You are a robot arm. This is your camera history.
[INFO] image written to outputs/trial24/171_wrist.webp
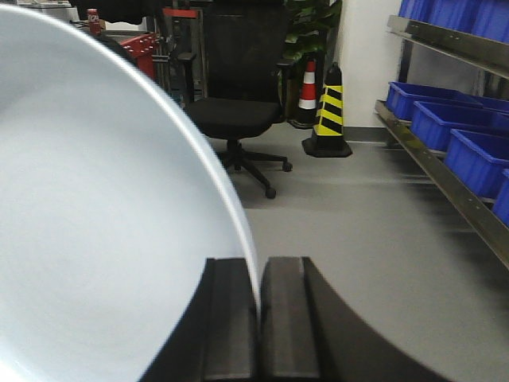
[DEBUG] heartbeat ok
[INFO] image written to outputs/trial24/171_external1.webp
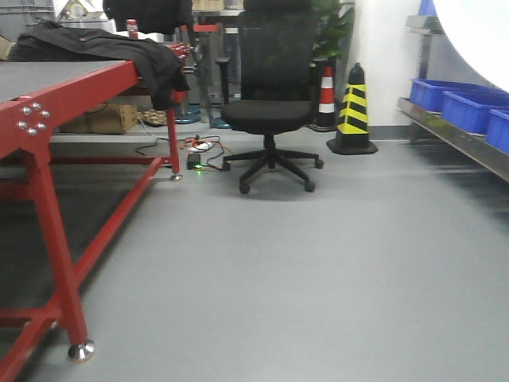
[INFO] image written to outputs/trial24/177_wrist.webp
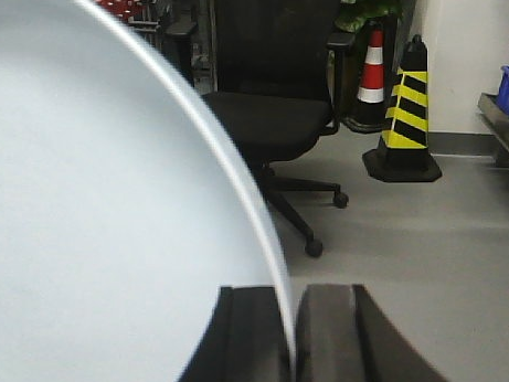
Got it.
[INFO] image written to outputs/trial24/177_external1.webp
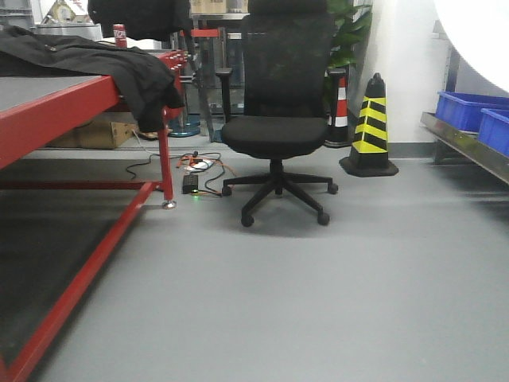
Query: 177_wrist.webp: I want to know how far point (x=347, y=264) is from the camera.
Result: ~6 ft.
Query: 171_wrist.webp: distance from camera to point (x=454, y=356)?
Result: ~4 ft.
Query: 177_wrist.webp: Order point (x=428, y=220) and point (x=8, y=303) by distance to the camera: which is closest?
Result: Point (x=8, y=303).
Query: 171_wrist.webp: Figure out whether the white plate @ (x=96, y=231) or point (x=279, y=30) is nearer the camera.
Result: The white plate @ (x=96, y=231).
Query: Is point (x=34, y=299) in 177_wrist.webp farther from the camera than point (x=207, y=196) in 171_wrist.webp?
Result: Yes.
